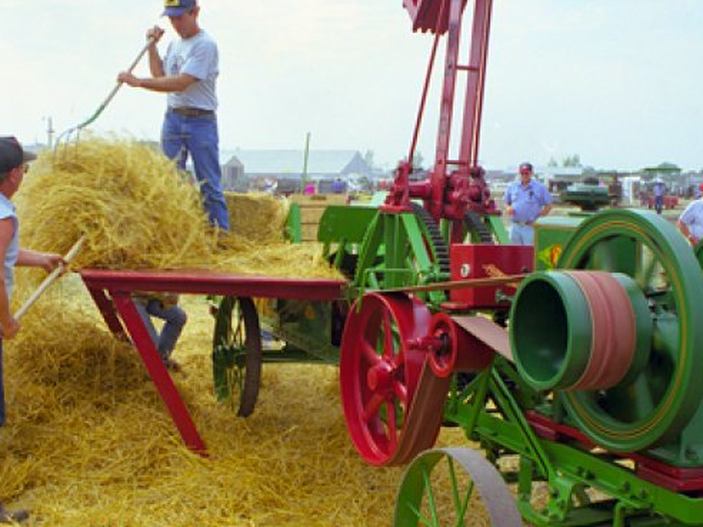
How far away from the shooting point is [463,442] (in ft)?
18.2

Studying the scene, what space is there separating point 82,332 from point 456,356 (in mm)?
3416

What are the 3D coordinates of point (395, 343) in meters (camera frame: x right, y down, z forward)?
(0.20, 0.37, 3.94)

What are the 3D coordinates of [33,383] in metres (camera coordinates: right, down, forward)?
(-2.03, 0.77, 5.43)

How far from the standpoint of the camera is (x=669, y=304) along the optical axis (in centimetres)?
255

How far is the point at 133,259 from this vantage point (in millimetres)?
4912

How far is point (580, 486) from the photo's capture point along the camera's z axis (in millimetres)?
2834

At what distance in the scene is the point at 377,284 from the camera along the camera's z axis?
421 centimetres

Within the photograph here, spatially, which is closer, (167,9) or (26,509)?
(26,509)

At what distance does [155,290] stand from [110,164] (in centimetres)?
111

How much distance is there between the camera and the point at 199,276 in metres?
4.50

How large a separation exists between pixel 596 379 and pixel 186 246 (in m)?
3.26

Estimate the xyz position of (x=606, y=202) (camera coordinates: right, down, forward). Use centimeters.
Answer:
(104, -25, 351)

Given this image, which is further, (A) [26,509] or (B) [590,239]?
(A) [26,509]

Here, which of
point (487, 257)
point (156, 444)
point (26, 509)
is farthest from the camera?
point (156, 444)

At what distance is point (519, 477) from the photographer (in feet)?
10.9

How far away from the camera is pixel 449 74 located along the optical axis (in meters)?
4.41

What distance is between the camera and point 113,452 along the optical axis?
4906 millimetres

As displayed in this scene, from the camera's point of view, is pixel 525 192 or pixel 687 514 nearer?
pixel 687 514

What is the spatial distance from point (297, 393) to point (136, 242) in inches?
94.6

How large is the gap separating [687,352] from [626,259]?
1.48 ft

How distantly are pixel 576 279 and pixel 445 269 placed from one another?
1.38 meters

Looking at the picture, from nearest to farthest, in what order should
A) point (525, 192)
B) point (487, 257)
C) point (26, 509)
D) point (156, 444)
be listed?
point (487, 257) < point (26, 509) < point (156, 444) < point (525, 192)
